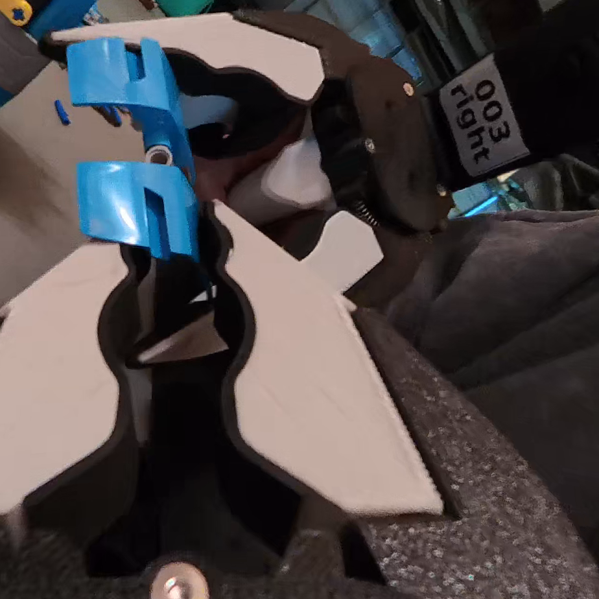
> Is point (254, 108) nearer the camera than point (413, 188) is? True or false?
True.
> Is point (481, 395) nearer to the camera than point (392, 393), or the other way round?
Point (392, 393).
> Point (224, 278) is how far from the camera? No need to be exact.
Roughly 4 inches.
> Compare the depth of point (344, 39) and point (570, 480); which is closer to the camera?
Point (344, 39).
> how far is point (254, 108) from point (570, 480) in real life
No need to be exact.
Roughly 9 inches.
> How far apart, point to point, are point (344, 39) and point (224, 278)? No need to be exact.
Roughly 6 inches.
